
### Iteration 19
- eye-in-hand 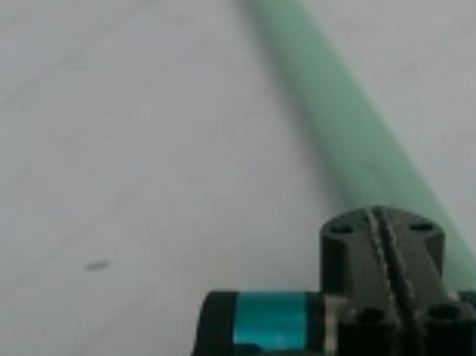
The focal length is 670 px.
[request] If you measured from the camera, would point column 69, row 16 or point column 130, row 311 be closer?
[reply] point column 130, row 311
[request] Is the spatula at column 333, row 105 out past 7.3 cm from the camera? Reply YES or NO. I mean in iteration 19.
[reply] YES

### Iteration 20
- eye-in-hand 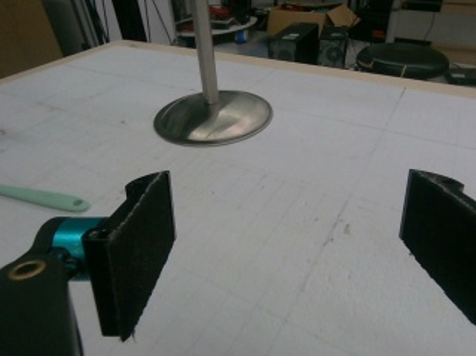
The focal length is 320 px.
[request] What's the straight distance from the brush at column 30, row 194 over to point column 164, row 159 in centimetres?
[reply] 12.4
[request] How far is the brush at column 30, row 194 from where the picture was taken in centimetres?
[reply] 30.5
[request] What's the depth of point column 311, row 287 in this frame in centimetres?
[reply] 20.8
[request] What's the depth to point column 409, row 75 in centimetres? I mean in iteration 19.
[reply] 13.5

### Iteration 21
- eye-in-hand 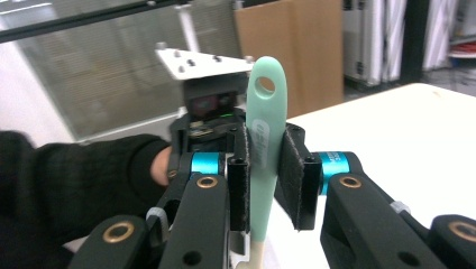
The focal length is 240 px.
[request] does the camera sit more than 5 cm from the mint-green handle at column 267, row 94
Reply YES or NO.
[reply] YES
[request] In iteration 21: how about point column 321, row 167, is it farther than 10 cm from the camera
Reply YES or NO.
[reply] NO
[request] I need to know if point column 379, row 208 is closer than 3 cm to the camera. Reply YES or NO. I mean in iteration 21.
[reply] NO
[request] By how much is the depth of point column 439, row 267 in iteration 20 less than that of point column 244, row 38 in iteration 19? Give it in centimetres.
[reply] 6.4
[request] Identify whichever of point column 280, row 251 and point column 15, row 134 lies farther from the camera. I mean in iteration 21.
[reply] point column 15, row 134
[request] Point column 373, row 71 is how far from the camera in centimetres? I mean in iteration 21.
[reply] 198.9
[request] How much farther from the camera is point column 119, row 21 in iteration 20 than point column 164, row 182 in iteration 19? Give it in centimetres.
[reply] 133.5
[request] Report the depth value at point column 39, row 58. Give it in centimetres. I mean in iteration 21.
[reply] 192.1
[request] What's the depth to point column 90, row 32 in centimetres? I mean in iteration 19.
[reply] 15.8
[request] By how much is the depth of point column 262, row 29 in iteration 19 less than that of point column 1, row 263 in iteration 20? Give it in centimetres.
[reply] 9.9
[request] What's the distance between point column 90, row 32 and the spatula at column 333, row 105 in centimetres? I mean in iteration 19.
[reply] 6.0
